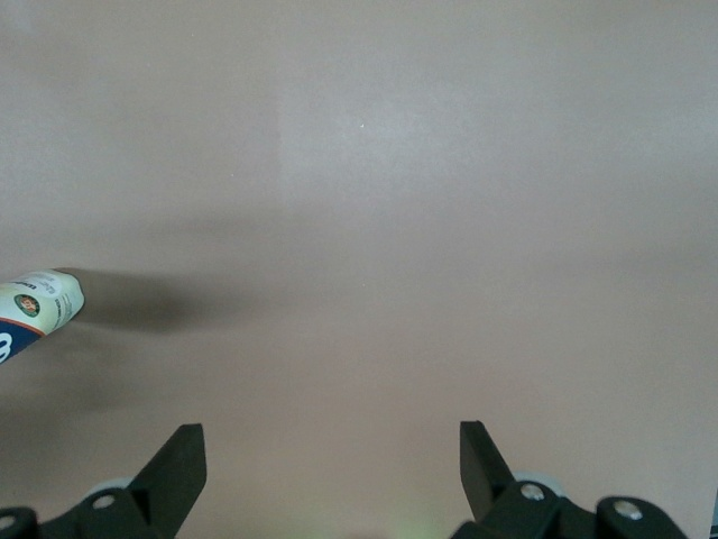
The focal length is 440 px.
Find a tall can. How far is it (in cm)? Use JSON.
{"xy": [40, 300], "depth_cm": 48.0}
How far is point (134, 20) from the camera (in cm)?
51.4
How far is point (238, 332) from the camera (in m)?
0.614
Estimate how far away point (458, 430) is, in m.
0.698
